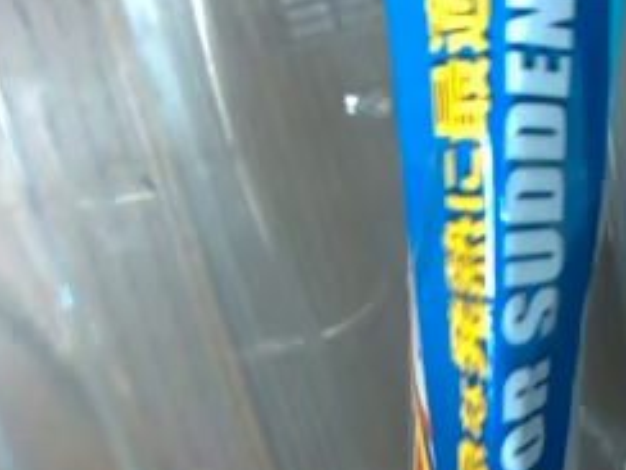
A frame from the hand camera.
[INFO] depth of point [114, 381]: 25.4 cm.
[INFO] point [188, 378]–point [239, 8] distance: 10.3 cm.
[INFO] point [170, 422] distance from viewpoint: 25.3 cm.
